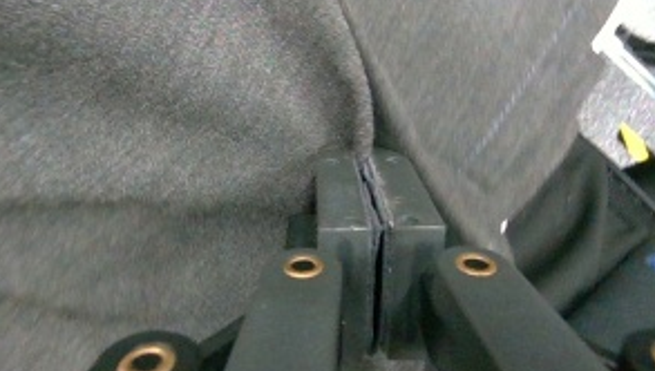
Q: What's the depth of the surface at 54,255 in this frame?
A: 9.9 centimetres.
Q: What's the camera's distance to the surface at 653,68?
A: 115.4 centimetres.
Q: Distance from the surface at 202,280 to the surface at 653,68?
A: 135.3 centimetres.
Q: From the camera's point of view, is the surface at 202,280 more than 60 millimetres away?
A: Yes.
